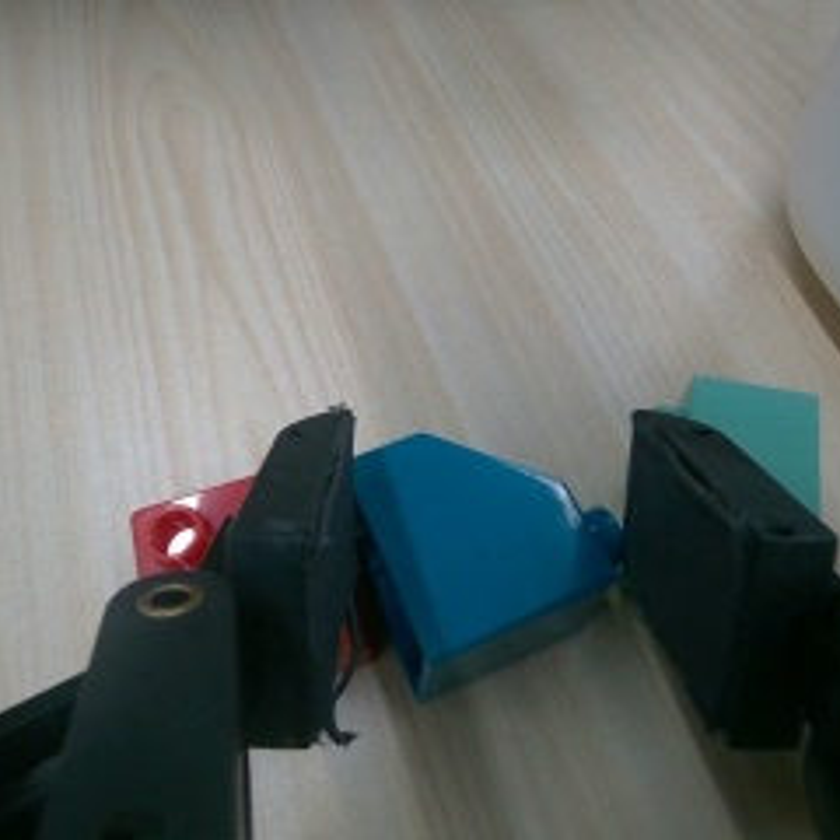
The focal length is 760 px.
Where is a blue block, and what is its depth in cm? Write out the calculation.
Location: (491, 554)
Opposite edges: (376, 585), (572, 501)
Apparent span = √((572 - 376)² + (585 - 501)²) = 213 px
Actual span ≈ 2.7 cm
Distance = focal length × actual span / apparent span = 760 × 2.7 / 213 = 9.6 cm
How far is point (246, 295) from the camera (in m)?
0.165
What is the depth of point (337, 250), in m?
0.170
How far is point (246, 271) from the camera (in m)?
0.168
